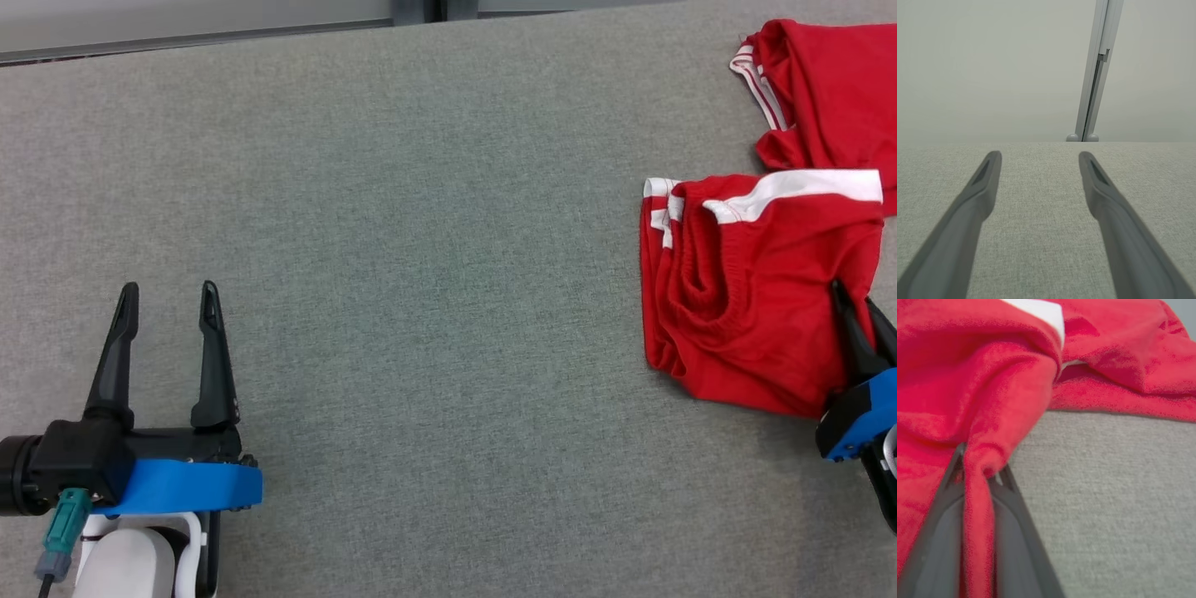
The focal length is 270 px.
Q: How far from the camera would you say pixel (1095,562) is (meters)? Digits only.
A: 0.122
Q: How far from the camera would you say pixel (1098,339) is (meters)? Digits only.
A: 0.162
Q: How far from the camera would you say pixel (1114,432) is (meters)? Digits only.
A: 0.174
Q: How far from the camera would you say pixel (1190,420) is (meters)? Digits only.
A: 0.209
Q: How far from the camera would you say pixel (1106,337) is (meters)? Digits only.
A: 0.169
